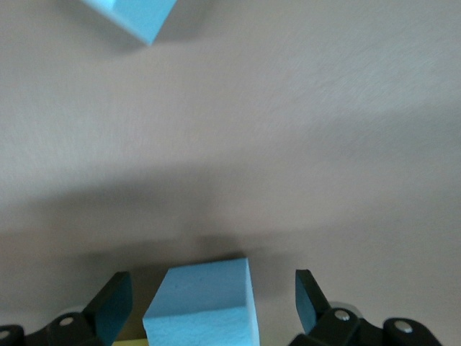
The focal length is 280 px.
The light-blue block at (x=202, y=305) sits 2.1cm from the gripper's fingertips.
